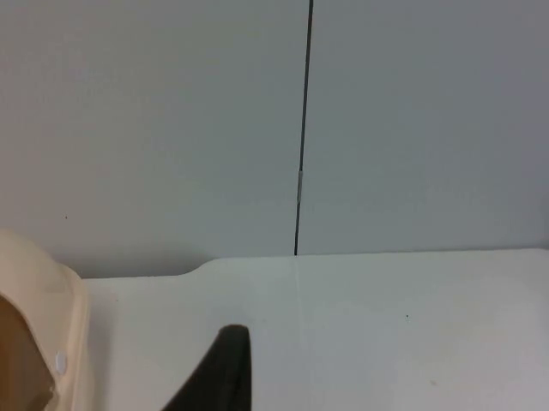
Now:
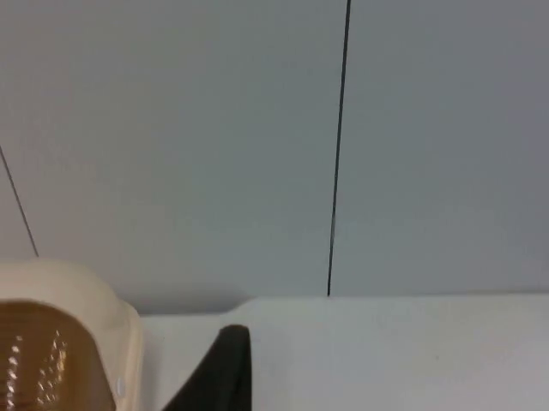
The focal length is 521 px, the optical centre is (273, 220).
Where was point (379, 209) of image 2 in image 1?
[351, 163]
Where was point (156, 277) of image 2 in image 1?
[108, 236]
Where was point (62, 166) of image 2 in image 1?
out of view
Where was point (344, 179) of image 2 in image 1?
[313, 130]
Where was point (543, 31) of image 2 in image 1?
out of view
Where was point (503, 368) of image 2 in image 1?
[474, 330]
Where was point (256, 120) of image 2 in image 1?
[216, 60]
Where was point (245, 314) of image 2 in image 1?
[206, 275]
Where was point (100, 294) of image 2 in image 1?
[33, 259]
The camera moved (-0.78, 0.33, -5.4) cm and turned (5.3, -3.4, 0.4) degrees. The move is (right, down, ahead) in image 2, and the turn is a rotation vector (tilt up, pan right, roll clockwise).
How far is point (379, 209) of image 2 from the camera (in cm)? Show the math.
Same point in image 1: (351, 163)
Lens distortion: small
Corrected for the turn = (351, 163) rotated by (-5.3, 3.4, -0.4) degrees = (382, 210)
Shift in x = 382 - 379 = 3 px, too small to triangulate
Estimated depth: about 66.4 cm
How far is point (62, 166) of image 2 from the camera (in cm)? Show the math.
Same point in image 1: out of view, so can't triangulate
Estimated depth: about 62.1 cm
